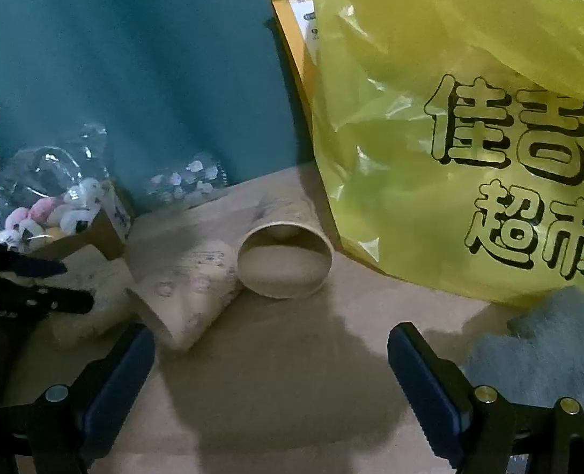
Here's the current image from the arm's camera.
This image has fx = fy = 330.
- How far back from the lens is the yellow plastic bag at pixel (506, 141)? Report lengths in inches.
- roughly 6.8 inches
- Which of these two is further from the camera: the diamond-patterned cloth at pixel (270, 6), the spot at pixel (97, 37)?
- diamond-patterned cloth not visible
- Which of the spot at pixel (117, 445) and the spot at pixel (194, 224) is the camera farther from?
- the spot at pixel (194, 224)
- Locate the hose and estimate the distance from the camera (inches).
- not found
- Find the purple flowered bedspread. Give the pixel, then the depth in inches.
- not in the image
